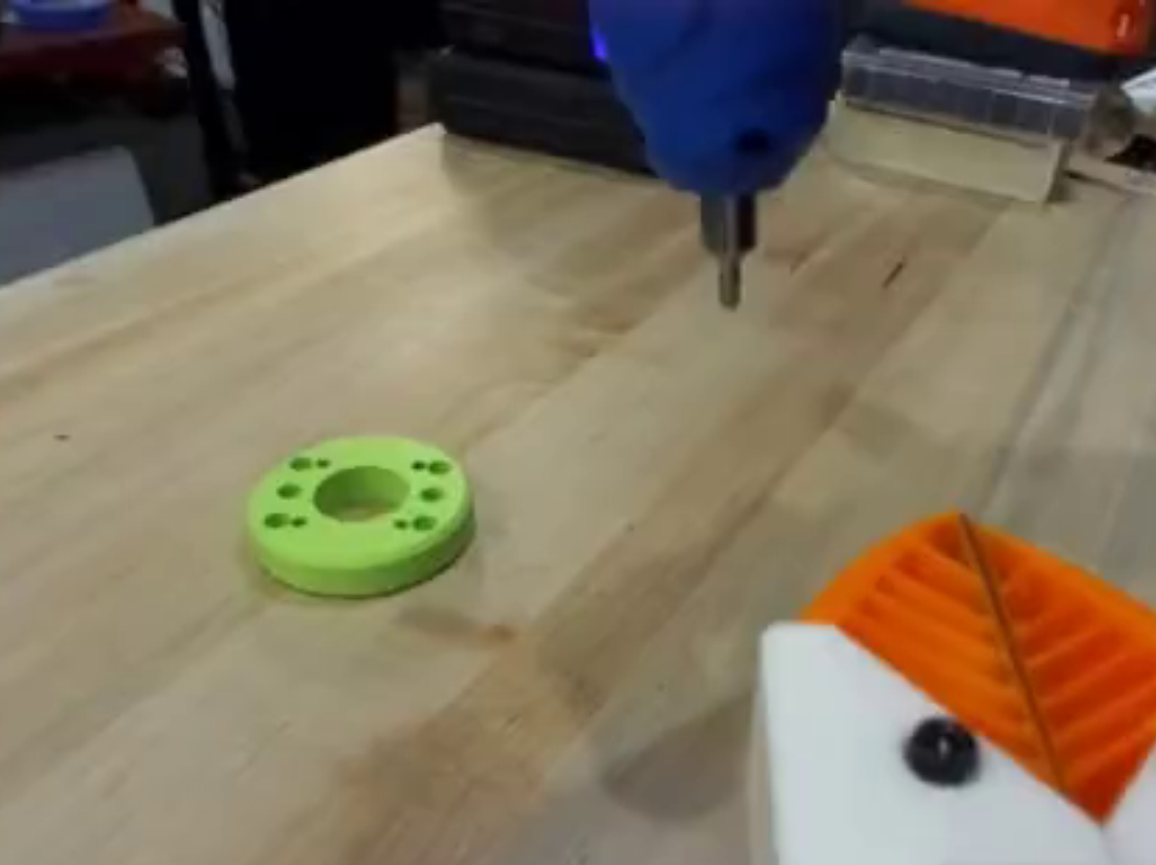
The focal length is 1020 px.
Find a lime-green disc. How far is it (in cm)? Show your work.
Pixel: (361, 512)
Edges: (247, 517), (473, 517)
Size in the image = 473 - 247 = 226 px
Actual size ≈ 8.8 cm
Depth = focal length * actual size / size in the image = 1020 * 8.8 / 226 = 39.7 cm
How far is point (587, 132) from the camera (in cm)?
78.3
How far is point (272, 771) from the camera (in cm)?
33.7
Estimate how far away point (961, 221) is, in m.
0.770
